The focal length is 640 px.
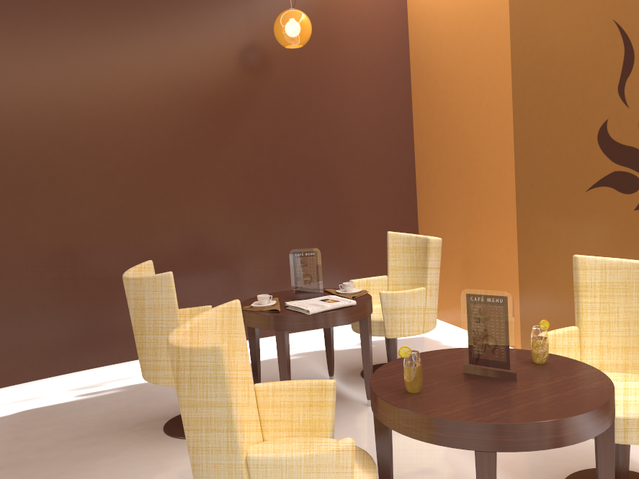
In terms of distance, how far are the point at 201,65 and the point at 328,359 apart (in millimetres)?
2616

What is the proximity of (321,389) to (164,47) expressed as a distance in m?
3.60

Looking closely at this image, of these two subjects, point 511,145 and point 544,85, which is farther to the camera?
point 511,145

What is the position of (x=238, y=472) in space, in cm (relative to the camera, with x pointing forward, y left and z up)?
(189, 24, -69)

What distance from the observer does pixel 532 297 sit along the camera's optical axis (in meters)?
4.57

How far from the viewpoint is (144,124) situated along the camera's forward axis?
16.7 ft

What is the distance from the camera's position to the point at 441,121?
5.53 m

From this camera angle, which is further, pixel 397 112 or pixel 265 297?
pixel 397 112

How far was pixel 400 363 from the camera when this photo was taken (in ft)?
8.79

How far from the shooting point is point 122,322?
508 cm

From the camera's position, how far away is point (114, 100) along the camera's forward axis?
195 inches

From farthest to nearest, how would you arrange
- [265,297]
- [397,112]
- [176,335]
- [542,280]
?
[397,112]
[542,280]
[265,297]
[176,335]

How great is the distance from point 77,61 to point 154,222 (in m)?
1.36

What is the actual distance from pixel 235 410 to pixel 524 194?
328 centimetres

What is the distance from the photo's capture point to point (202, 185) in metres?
5.32

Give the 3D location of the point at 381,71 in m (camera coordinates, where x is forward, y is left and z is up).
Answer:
(5.87, -0.57, 1.54)

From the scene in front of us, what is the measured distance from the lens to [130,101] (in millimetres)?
5016

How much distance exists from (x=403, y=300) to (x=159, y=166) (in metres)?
2.27

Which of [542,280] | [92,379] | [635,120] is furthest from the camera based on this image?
[92,379]

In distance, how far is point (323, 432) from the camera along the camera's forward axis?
250cm

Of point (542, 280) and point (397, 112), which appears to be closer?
point (542, 280)

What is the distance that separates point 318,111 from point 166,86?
53.0 inches

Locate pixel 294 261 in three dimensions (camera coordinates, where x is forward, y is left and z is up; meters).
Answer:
(4.22, 0.17, -0.15)
